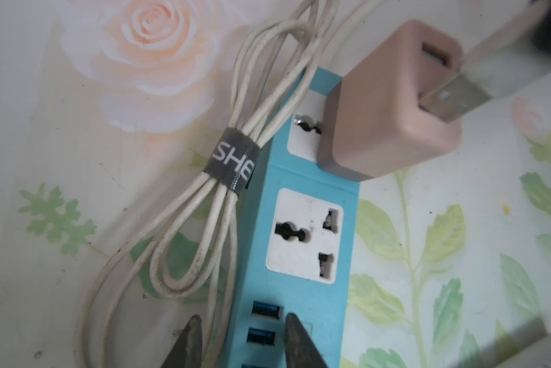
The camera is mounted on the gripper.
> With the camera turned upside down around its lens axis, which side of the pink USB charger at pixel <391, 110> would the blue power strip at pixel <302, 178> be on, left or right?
right
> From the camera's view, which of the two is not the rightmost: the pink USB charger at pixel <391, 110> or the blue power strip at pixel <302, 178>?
the blue power strip
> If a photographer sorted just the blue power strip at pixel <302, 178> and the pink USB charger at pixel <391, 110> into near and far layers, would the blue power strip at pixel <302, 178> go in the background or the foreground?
the background
